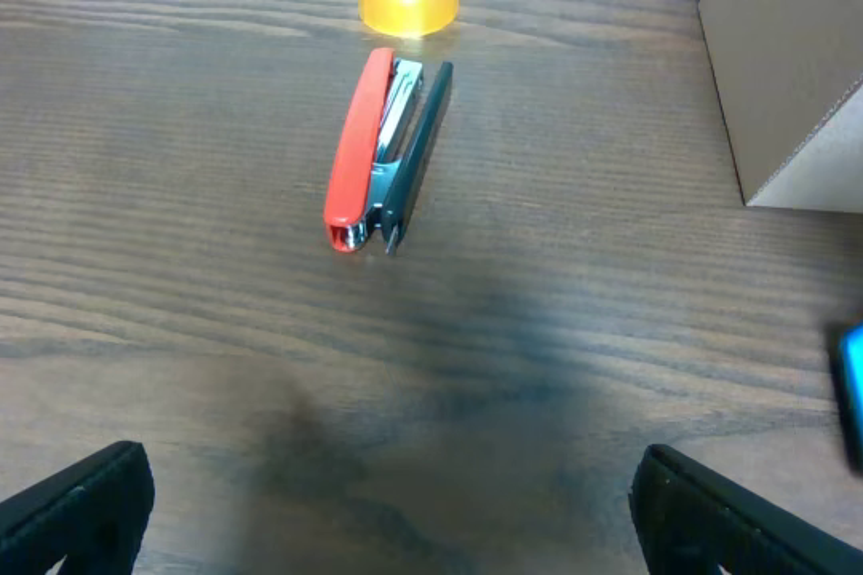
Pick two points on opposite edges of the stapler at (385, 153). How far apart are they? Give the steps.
True size ≈ 3.7 cm
Opposite edges: (341, 139), (424, 166)
Size in pixels = √((424 − 341)² + (166 − 139)²) = 87 px
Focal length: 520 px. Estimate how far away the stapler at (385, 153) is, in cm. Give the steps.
Depth = focal length × true size ÷ size in pixels = 520 × 3.7 ÷ 87 = 22.1 cm
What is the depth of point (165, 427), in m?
0.180
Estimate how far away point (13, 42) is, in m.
0.285
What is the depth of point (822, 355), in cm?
18.0
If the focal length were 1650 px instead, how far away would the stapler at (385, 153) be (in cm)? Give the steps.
Depth = focal length × true size ÷ size in pixels = 1650 × 3.7 ÷ 87 = 70.2 cm
